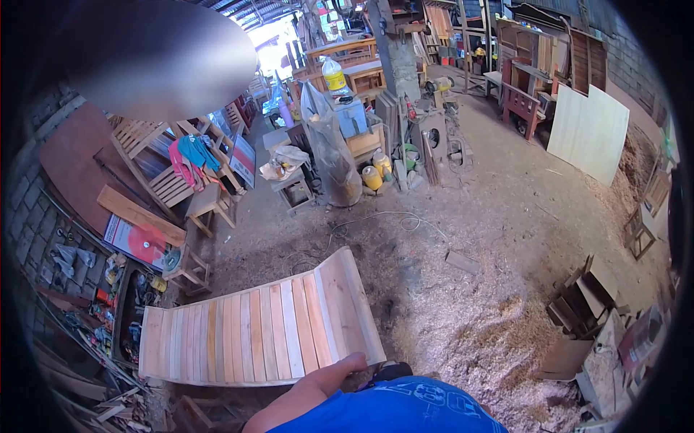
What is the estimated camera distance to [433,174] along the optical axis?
6.551ft

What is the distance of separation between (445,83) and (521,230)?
155.5 centimetres

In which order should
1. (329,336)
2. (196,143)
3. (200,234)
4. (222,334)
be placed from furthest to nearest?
(200,234) > (196,143) > (222,334) > (329,336)

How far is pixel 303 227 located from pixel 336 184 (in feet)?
1.846

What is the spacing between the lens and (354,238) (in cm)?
183.3

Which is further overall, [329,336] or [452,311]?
[452,311]

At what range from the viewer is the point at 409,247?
168.5 centimetres

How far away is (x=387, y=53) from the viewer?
149.8cm

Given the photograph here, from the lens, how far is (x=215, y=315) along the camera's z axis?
1.188 metres

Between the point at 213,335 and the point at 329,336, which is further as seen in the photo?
the point at 213,335

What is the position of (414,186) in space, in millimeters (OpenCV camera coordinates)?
(629, -312, 1982)

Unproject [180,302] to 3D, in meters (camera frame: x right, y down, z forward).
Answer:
(-1.885, 0.943, 1.874)

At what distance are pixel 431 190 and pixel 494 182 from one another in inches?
28.62

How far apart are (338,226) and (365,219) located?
255 mm

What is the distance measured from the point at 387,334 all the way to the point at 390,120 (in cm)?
183.2

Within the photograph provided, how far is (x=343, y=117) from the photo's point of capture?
1.638 metres

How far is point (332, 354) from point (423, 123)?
6.300 feet

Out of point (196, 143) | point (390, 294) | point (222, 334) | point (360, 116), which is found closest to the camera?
point (222, 334)

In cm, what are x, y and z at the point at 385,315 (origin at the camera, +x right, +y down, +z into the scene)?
(26.1, 64.2, 138.1)

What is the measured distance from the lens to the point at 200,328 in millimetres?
1138

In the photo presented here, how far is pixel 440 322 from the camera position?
49.20 inches

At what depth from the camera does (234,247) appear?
2145mm

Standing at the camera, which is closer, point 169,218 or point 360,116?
point 360,116
